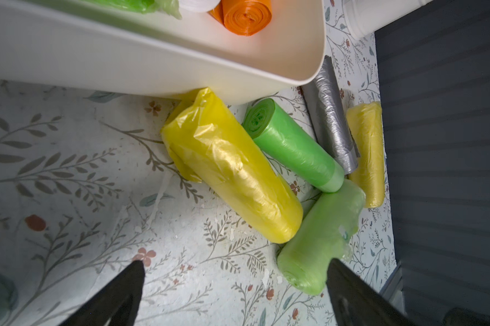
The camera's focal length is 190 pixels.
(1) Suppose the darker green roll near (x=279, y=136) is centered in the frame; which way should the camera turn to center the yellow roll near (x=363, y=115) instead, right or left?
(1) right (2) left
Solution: 1
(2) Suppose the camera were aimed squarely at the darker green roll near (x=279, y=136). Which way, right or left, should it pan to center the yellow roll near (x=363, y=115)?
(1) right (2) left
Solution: 1
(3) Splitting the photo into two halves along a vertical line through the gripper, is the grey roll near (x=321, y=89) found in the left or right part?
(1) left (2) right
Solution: 2
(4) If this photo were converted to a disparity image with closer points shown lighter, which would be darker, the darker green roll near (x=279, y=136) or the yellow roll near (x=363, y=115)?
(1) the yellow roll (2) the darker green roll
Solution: 1
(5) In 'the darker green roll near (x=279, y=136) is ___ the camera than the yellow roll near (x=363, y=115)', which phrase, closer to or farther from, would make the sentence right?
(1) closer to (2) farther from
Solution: 1
